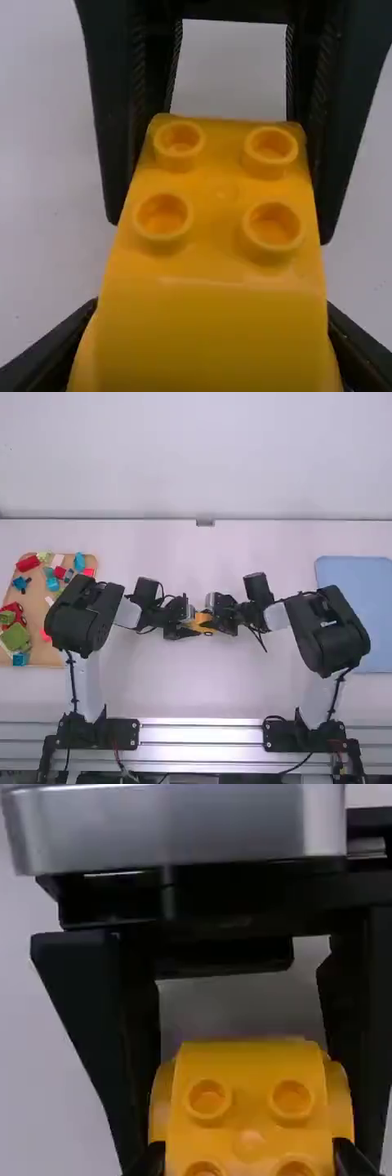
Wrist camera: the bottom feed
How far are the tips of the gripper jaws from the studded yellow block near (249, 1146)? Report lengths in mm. Something like 6 millimetres.
